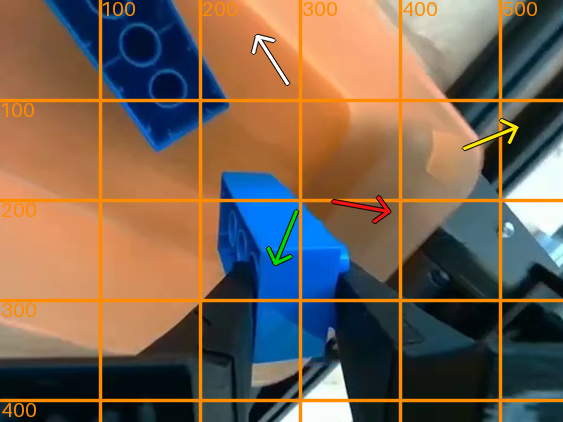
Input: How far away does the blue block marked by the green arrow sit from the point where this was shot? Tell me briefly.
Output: About 88 mm.
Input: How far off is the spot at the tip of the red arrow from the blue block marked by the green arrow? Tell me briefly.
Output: approx 102 mm
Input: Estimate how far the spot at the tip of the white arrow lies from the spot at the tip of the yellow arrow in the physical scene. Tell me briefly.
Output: Close to 155 mm.
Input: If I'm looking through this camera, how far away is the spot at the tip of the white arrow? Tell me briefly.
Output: The spot at the tip of the white arrow sits about 154 mm away.
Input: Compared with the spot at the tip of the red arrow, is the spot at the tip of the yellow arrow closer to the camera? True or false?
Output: false
